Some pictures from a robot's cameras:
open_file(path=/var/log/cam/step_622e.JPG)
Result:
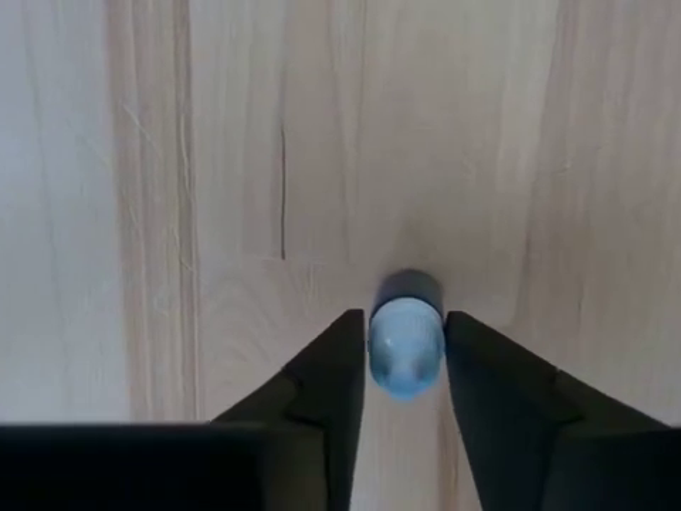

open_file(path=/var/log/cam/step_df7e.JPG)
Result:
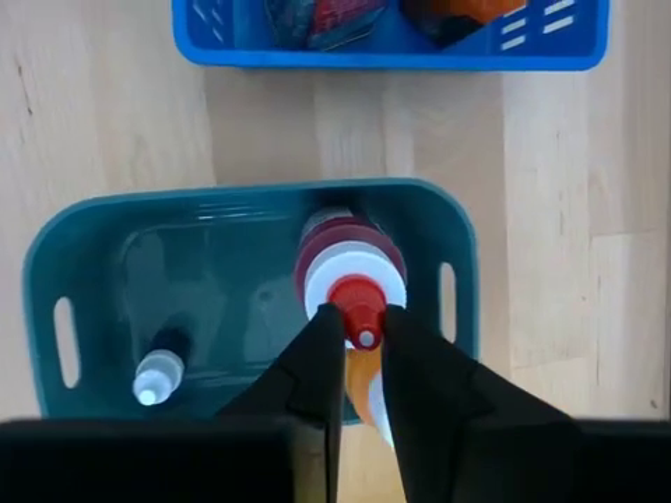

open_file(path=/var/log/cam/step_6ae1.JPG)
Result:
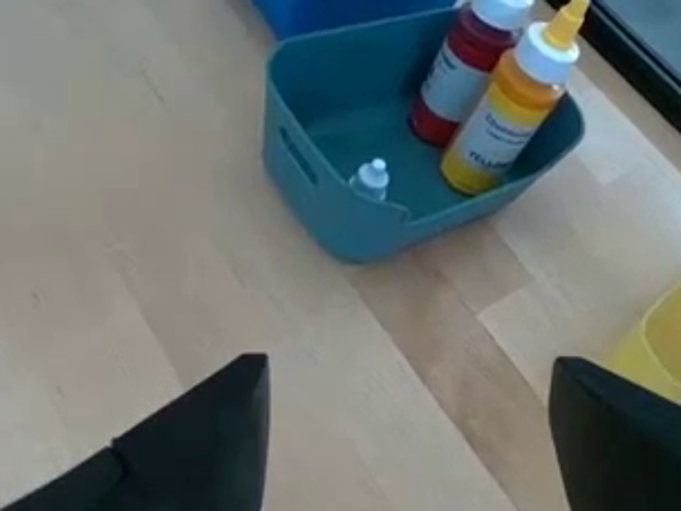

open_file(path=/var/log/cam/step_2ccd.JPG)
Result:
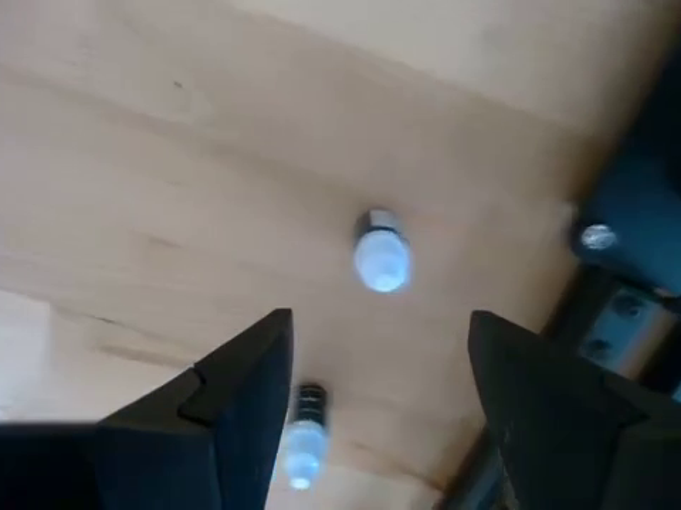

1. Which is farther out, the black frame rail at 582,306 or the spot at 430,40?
the black frame rail at 582,306
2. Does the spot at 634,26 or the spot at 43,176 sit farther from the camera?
the spot at 43,176
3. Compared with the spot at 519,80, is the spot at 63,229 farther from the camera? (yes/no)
yes
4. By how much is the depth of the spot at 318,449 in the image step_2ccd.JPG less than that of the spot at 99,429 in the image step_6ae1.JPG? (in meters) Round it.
0.09 m
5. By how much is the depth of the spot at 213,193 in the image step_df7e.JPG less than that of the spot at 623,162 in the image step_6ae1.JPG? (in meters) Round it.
0.31 m
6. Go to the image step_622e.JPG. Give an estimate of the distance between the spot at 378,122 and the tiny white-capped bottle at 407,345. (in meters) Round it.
0.06 m
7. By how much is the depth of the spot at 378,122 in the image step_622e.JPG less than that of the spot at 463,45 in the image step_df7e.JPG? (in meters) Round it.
0.09 m
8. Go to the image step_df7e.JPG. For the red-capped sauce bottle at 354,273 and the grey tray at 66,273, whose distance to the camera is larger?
the grey tray
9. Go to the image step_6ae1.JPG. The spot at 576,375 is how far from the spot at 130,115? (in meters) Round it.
0.32 m
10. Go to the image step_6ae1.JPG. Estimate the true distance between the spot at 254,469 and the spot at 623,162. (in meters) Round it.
0.42 m
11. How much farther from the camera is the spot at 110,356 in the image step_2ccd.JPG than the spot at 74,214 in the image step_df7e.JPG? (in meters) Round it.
0.07 m
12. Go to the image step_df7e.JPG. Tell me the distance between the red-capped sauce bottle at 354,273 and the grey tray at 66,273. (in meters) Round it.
0.11 m
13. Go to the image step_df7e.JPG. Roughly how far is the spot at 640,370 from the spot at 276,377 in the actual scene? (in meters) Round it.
0.27 m
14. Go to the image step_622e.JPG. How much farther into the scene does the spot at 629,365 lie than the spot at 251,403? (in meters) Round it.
0.06 m
